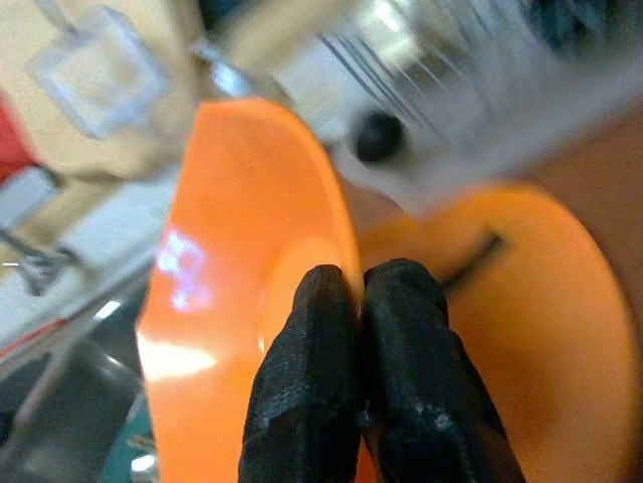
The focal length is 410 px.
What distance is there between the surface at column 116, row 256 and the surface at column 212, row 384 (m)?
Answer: 0.533 m.
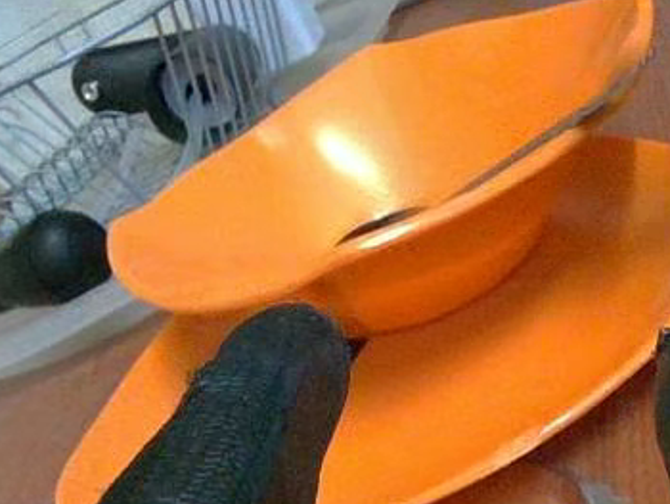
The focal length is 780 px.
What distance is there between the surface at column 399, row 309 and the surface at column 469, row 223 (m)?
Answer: 0.052 m.
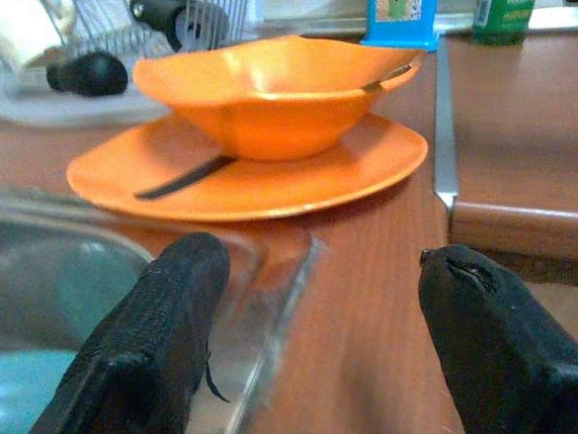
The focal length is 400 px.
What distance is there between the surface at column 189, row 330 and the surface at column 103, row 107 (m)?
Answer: 0.369 m.
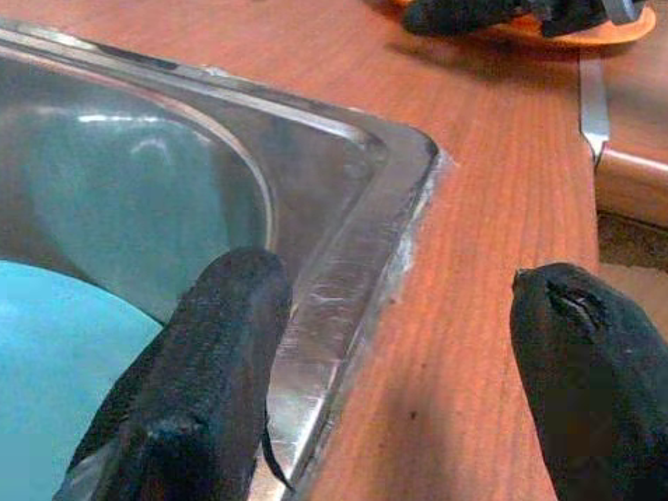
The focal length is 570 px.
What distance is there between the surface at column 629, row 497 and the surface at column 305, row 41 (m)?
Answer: 0.307 m.
